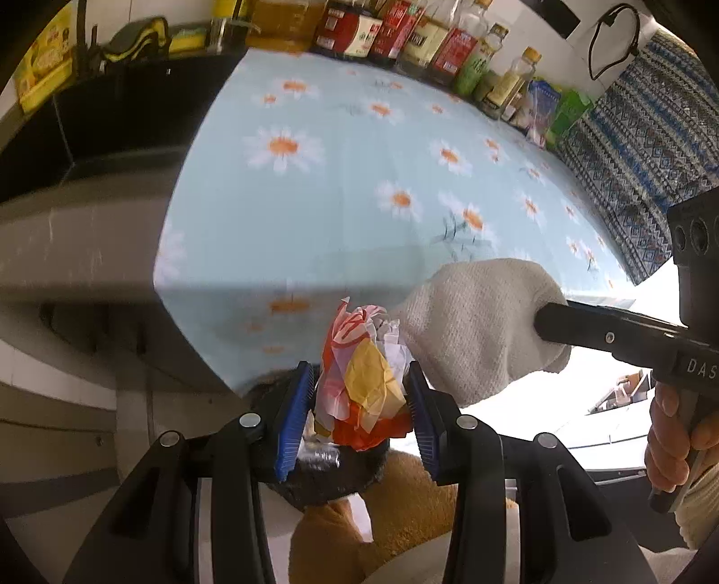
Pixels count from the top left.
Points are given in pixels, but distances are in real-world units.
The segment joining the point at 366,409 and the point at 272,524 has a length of 984 mm.
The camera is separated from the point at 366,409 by 93 mm.
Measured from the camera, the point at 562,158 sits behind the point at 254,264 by 464 mm.
